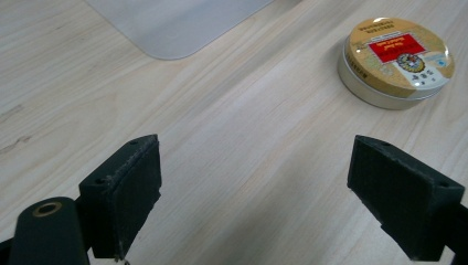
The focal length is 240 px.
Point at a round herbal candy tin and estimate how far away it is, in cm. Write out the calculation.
Position in the image: (396, 65)
Edge pixels: (346, 40), (440, 87)
Apparent span = sqrt((440 - 346)^2 + (87 - 40)^2) = 105 px
True span: about 6.6 cm
Depth = focal length * true span / apparent span = 240 * 6.6 / 105 = 15.1 cm
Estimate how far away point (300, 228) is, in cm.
13.2
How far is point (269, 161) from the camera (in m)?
0.15
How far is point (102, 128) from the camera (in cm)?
15.7
